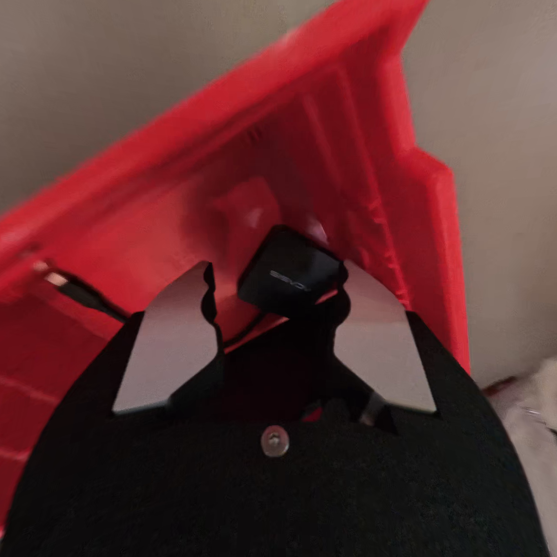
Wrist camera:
In this image, which is closer: the red bin at (346, 126) or the black box at (291, 278)? the red bin
Depth estimate for the point at (323, 278), please. about 0.170 m
If I'm looking through this camera, how far away is the point at (244, 318)? about 0.195 m
How far is the black box at (291, 278) to the red bin at (346, 126)? about 0.106 m
Looking at this photo, what's the depth of the point at (423, 217)? about 0.065 m
